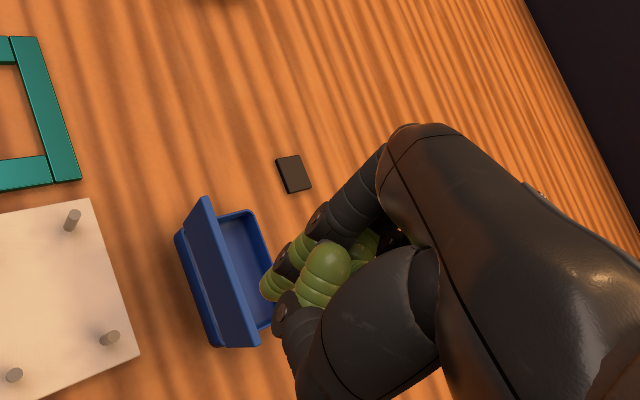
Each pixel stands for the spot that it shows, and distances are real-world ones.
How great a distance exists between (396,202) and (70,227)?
373 mm

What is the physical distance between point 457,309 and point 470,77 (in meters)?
0.994

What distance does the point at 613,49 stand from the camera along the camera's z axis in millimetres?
1205

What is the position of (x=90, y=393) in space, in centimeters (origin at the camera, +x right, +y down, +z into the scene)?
(-20.0, 16.8, 38.4)

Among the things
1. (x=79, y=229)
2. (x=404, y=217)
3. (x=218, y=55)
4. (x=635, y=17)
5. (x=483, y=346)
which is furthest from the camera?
(x=635, y=17)

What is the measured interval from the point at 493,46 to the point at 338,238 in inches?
43.71

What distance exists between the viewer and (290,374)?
49.7cm

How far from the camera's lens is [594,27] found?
122.7cm

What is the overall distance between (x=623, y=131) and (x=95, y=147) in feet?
4.369

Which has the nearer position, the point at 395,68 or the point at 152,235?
the point at 152,235

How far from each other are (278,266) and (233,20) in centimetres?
54.4

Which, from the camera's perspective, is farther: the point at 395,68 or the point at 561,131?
the point at 561,131

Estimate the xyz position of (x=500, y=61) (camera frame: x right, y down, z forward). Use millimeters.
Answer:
(451, -346, 1100)

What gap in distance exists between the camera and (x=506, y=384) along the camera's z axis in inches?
2.78

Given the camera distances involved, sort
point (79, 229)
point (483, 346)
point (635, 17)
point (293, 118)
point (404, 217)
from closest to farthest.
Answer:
point (483, 346) < point (404, 217) < point (79, 229) < point (293, 118) < point (635, 17)

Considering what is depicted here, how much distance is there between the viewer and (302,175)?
0.594 meters

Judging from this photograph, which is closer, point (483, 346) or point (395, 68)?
point (483, 346)

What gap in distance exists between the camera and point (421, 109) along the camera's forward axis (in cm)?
82.6

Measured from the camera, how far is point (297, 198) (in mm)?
587

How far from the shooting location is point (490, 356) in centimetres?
7.4

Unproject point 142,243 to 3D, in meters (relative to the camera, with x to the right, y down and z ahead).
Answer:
(-0.182, 0.045, 0.452)

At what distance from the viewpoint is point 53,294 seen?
1.265 ft

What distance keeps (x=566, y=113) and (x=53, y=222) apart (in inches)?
50.35
